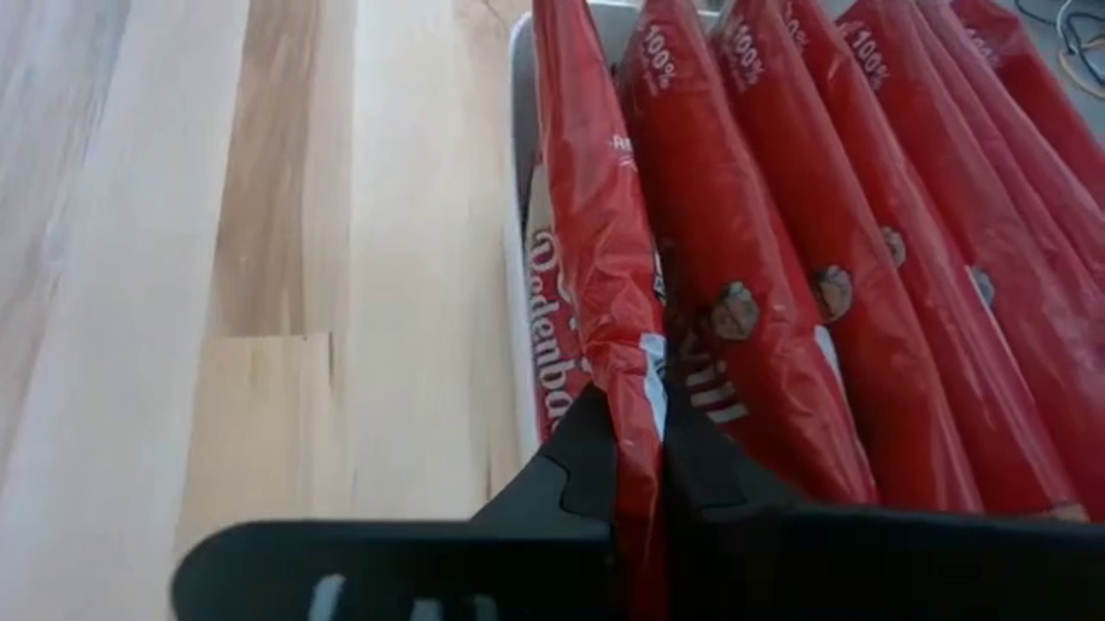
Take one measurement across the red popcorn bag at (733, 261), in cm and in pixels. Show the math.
Actual span ≈ 2.1 cm
Edges: (679, 283), (788, 240)
Span in the image = √((788 − 679)² + (283 − 240)²) = 117 px
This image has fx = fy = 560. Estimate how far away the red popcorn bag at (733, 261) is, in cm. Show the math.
Depth = focal length × actual span / span in the image = 560 × 2.1 / 117 = 10.1 cm
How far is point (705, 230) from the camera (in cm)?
10.7
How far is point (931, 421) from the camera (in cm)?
9.2
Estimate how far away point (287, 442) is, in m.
0.162
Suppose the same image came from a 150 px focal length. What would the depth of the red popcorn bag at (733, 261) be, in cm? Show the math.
Depth = focal length × actual span / span in the image = 150 × 2.1 / 117 = 2.7 cm
